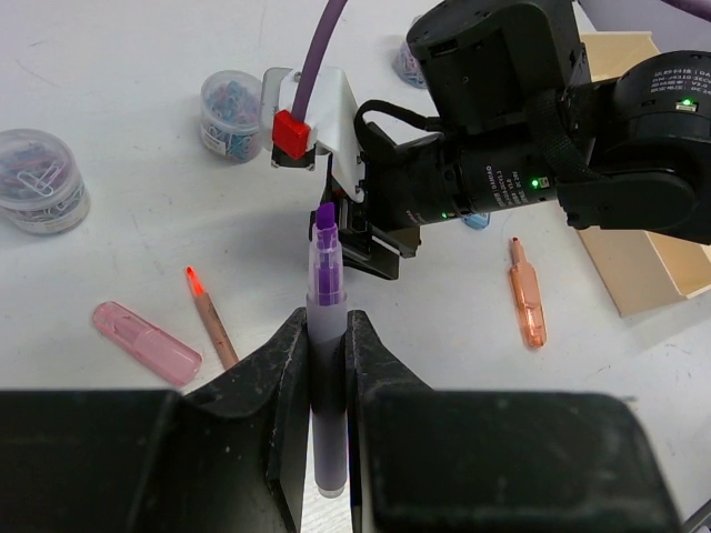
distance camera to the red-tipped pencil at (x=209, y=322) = 33.7cm
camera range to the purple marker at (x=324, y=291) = 11.2cm
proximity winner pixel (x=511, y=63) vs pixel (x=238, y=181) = pixel (x=511, y=63)
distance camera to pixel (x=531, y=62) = 19.3cm
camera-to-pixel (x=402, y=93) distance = 50.1cm
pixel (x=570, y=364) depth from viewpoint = 43.9cm
